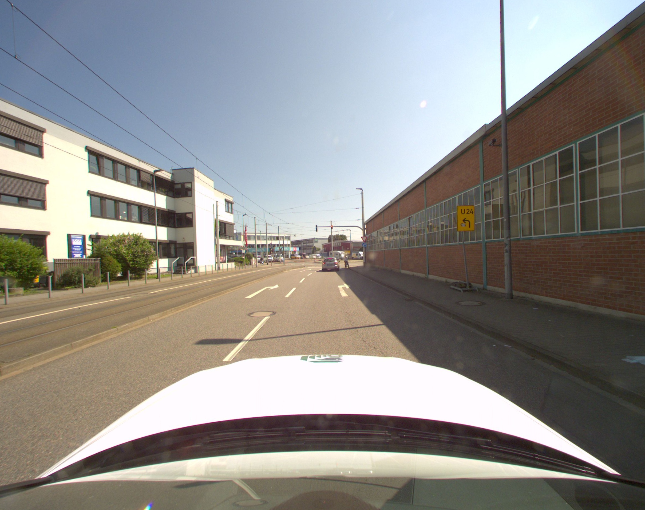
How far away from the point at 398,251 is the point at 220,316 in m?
15.2

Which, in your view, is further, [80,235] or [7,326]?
[80,235]

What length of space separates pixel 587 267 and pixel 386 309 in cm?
444

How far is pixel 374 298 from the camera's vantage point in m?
9.29

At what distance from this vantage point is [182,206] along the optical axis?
29.4 m

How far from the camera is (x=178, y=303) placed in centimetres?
842

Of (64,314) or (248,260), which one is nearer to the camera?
(64,314)

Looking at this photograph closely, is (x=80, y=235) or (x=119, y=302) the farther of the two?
(x=80, y=235)

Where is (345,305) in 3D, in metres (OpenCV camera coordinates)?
(0.72, 1.58, 8.19)

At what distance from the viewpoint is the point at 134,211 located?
24907mm

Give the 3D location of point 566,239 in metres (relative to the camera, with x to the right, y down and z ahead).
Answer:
(5.61, -0.36, 6.06)

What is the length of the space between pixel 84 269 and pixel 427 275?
817 inches

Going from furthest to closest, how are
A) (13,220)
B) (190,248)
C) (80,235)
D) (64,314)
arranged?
(190,248)
(80,235)
(13,220)
(64,314)

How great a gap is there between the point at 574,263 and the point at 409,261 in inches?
442

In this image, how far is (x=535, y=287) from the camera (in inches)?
276

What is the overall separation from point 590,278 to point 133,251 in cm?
2441

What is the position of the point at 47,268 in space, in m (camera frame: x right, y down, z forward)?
(-14.80, 0.73, 13.62)

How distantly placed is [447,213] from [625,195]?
6.49m

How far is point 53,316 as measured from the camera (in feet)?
22.1

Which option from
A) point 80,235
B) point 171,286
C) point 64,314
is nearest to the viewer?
point 64,314

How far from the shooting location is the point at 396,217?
19.7 metres

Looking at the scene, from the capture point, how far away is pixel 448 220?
456 inches

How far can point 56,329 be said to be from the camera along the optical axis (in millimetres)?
5476
